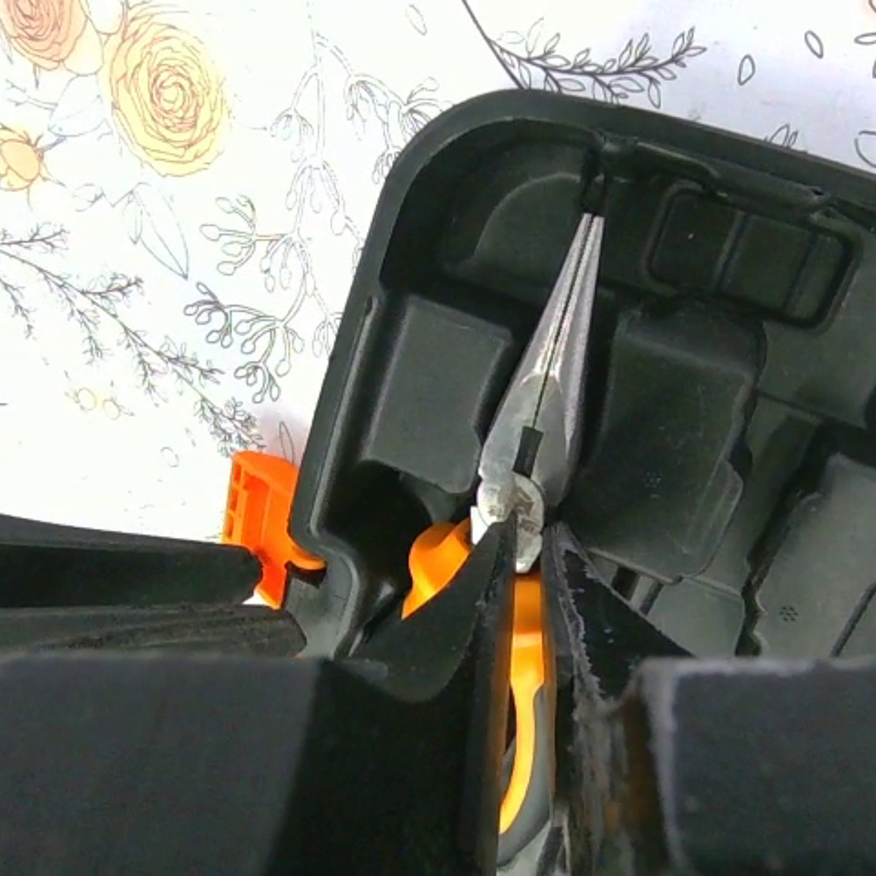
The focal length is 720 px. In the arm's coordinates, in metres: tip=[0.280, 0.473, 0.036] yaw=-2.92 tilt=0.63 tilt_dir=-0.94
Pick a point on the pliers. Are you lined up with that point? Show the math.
Pliers: at (553, 365)
Where the gripper would land if lowered straight down: (564, 486)
Offset right in the picture ≈ 0.006 m
Offset up in the picture ≈ 0.037 m
Picture right, in the arm's axes = (cos(yaw), sin(yaw)) = (cos(-2.92), sin(-2.92)) = (-0.976, -0.220)
Picture up, in the arm's axes = (-sin(yaw), cos(yaw)) = (0.220, -0.976)
Move = offset right × picture right + offset up × picture up = 0.006 × (-0.976, -0.220) + 0.037 × (0.220, -0.976) = (0.002, -0.037) m
New position = tip + move = (0.280, 0.473) + (0.002, -0.037) = (0.282, 0.436) m
Distance to move = √(0.002² + (-0.037)²) = 0.037 m
Lined up (within 0.02 m)? 0.037 ≥ 0.02, so no
